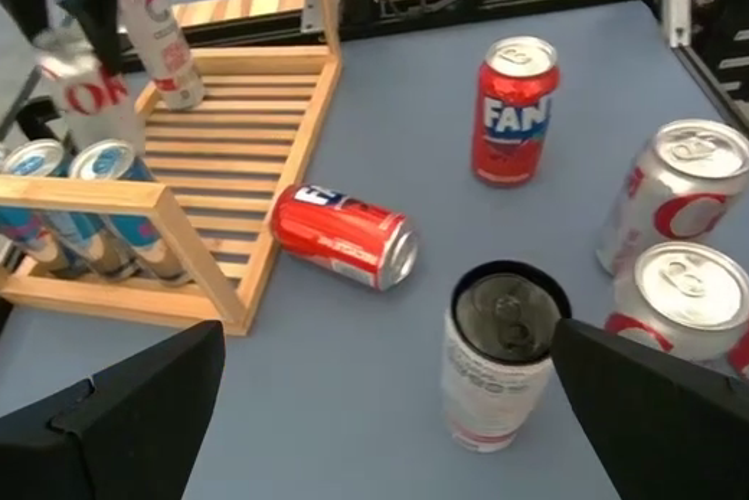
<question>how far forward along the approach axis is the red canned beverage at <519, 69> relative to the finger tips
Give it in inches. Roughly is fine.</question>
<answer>12 inches</answer>
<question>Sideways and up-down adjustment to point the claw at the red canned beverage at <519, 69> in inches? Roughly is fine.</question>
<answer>Right: 5 inches, then up: 3 inches</answer>
